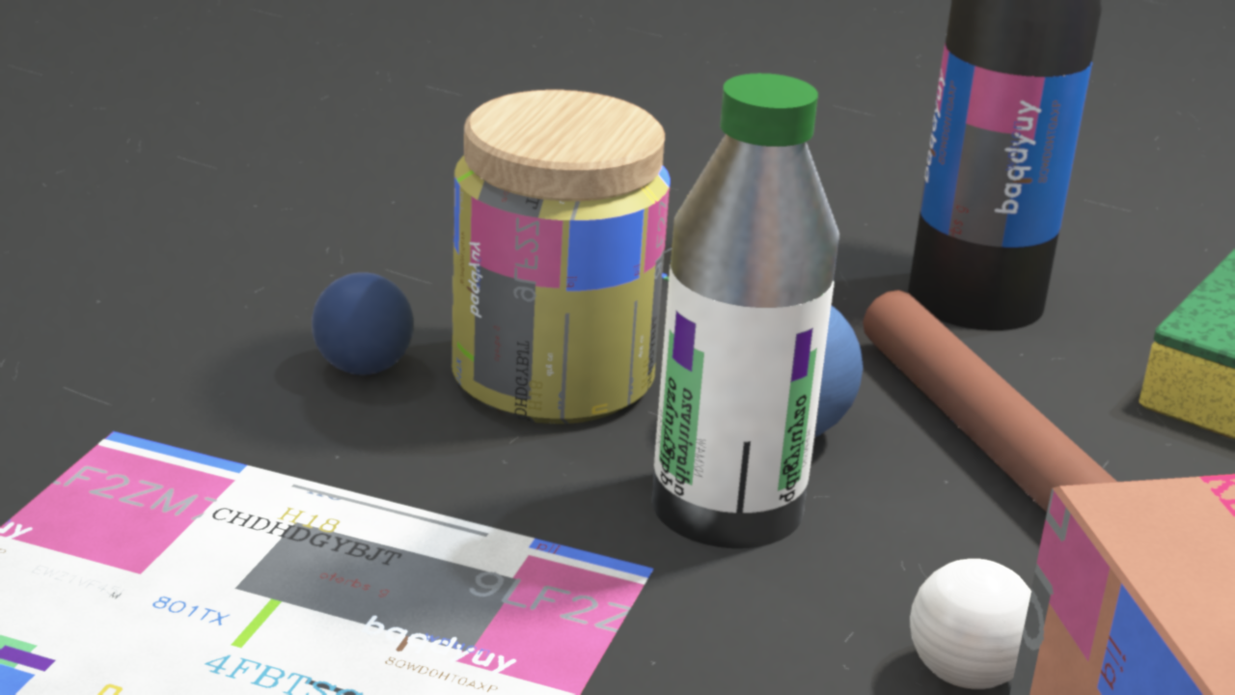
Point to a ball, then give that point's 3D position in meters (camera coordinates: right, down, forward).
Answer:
[363, 323], at (-0.097, -0.009, 0.700)

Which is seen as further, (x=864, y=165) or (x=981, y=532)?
(x=864, y=165)

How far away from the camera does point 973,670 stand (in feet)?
1.826

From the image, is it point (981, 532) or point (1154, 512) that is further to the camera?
point (981, 532)

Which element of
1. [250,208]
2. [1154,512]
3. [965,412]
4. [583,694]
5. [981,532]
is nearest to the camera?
[1154,512]

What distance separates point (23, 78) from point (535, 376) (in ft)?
1.432

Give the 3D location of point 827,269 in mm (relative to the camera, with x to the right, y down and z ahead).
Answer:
(68, -25, 597)

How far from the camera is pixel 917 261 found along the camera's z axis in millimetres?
800

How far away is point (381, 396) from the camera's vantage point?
71.1 cm

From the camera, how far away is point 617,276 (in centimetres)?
67.1

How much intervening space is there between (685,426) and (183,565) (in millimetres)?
173

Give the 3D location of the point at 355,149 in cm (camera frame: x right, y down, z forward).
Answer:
(-13.1, -9.9, 92.1)

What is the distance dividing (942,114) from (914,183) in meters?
0.161

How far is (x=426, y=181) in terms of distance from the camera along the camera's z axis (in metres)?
0.891

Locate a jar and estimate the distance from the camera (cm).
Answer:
(558, 255), 66.0 cm

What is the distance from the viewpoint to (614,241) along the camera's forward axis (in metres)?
0.663

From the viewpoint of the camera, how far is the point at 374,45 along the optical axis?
1053 millimetres

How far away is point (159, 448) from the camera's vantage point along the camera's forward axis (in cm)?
66.9

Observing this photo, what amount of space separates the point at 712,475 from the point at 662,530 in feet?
0.109
